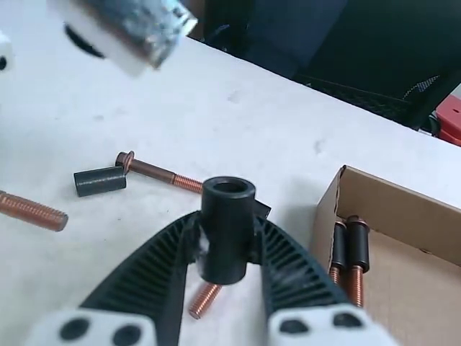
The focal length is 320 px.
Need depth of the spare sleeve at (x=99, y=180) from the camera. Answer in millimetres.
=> Roughly 236 millimetres
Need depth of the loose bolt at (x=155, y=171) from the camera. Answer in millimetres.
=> Roughly 261 millimetres
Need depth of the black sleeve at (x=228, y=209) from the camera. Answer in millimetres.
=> Roughly 116 millimetres
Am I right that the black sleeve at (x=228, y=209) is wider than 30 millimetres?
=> No
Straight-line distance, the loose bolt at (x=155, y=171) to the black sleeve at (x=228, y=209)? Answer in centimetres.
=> Roughly 15.8 centimetres
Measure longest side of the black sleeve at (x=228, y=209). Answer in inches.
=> Roughly 1.7 inches
